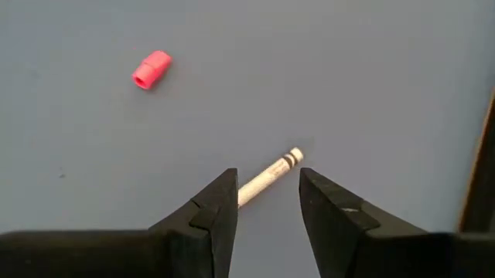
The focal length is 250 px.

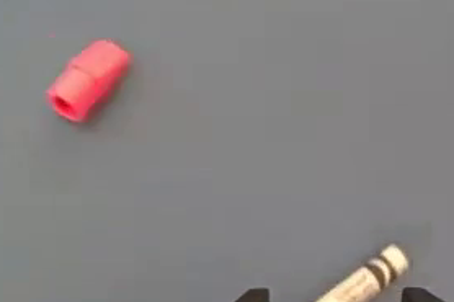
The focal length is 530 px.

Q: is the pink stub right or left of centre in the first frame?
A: left
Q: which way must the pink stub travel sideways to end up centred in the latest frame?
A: right
